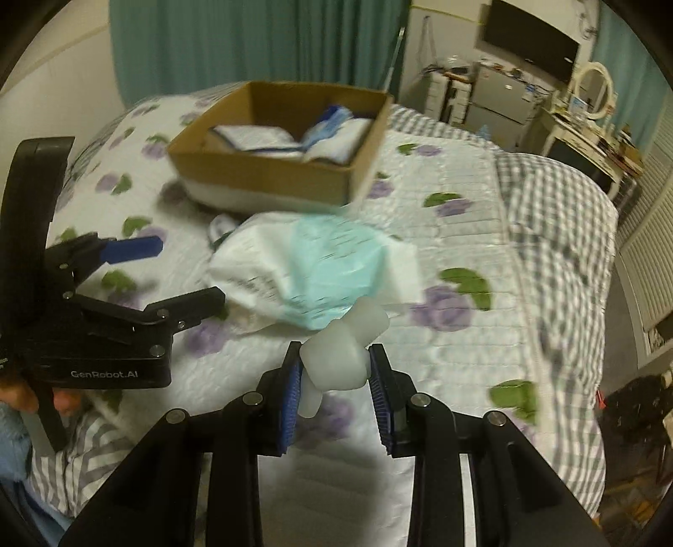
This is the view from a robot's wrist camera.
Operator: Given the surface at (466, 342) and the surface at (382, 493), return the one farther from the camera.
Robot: The surface at (466, 342) is the farther one.
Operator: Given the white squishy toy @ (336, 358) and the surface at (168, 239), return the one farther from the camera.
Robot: The surface at (168, 239) is the farther one.
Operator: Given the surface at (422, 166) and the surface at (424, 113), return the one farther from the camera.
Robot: The surface at (424, 113) is the farther one.
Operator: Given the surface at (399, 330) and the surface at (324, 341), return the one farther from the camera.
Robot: The surface at (399, 330) is the farther one.
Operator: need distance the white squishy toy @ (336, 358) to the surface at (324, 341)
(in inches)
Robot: 0.4 inches or so.
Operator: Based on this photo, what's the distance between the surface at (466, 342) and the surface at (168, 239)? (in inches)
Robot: My estimate is 13.3 inches.
